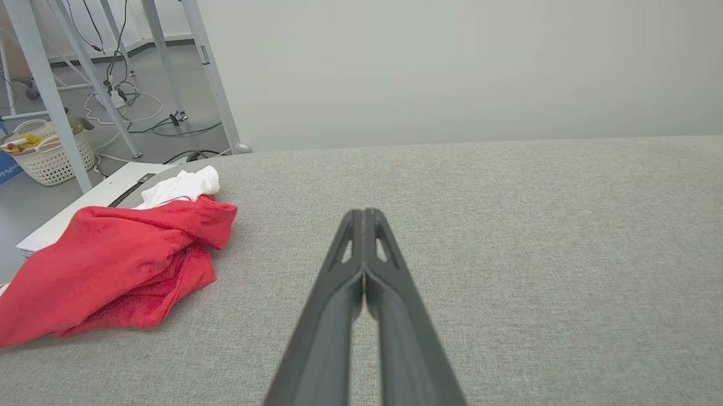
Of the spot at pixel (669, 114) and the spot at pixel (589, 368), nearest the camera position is the spot at pixel (589, 368).
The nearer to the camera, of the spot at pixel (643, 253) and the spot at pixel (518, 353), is the spot at pixel (518, 353).
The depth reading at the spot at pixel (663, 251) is 275 millimetres.
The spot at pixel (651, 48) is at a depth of 561 millimetres.
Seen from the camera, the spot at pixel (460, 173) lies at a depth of 386 millimetres.
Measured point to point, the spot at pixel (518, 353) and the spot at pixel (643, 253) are 152 millimetres apart.
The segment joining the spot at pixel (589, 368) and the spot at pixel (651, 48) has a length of 622 millimetres.
